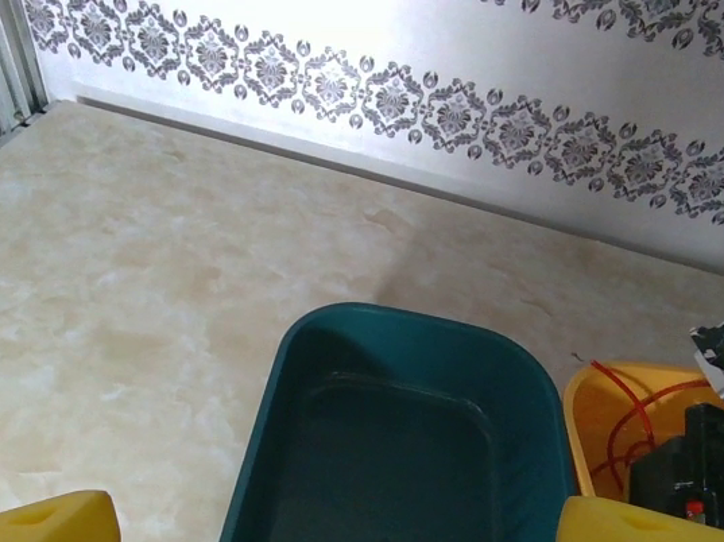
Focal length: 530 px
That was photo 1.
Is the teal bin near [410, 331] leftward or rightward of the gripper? Right
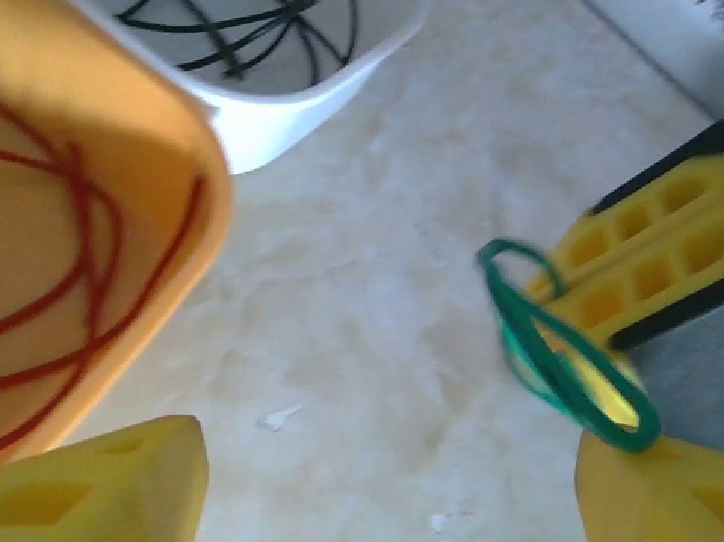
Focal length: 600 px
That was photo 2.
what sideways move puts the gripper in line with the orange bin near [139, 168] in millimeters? Left by 90 millimetres
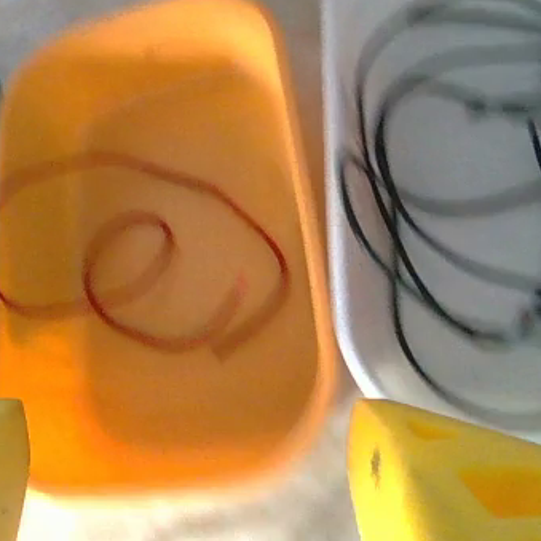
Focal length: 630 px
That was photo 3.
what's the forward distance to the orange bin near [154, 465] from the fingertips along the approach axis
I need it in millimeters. 148 millimetres
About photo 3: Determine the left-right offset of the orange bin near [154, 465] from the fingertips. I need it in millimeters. Left by 15 millimetres
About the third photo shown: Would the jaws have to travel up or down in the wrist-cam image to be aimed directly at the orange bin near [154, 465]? Down
